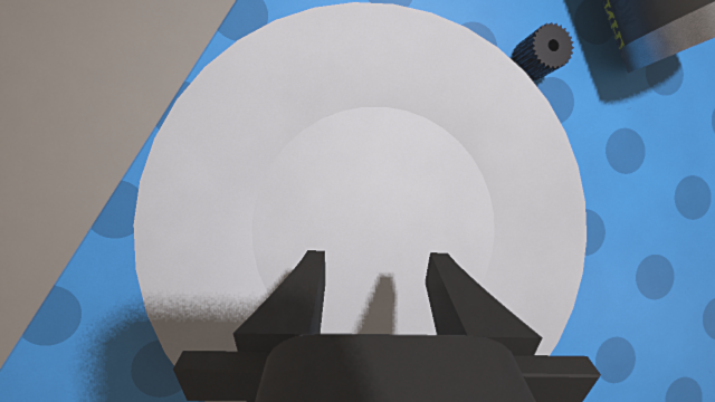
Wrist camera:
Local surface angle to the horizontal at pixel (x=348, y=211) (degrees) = 0
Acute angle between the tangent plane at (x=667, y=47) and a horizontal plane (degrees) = 82
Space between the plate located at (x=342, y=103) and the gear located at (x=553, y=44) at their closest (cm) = 0.7
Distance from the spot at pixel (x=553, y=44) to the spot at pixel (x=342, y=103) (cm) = 12.2
